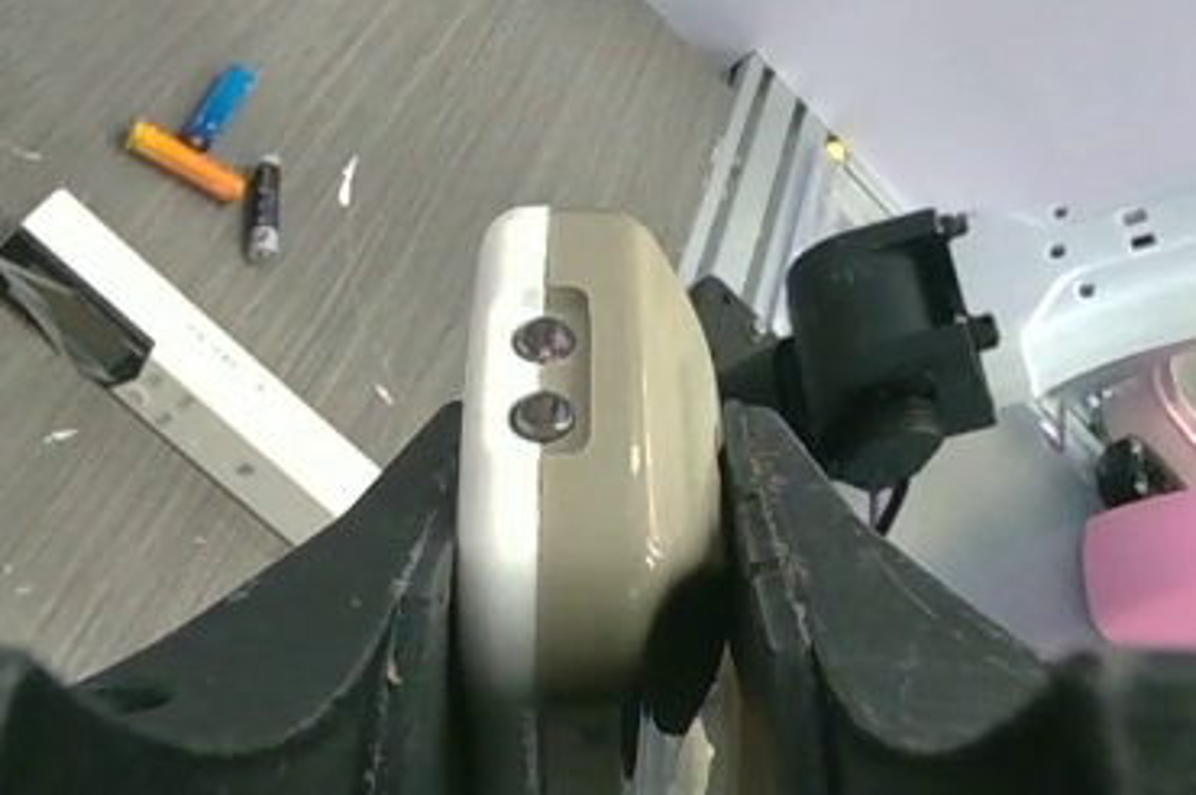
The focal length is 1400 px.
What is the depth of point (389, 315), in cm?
52.5
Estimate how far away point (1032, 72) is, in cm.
80.0
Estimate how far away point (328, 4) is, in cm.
58.4
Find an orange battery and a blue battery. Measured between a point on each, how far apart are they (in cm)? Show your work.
Orange battery: pixel (150, 140), depth ≈ 47.1 cm
Blue battery: pixel (224, 92), depth ≈ 50.8 cm
Gap in the image plane ≈ 2.5 cm
Depth gap = 50.8 - 47.1 = 3.7 cm
Total distance = √(gap in the image plane² + depth gap²) = √(2.5² + 3.7²) = 4.5 cm
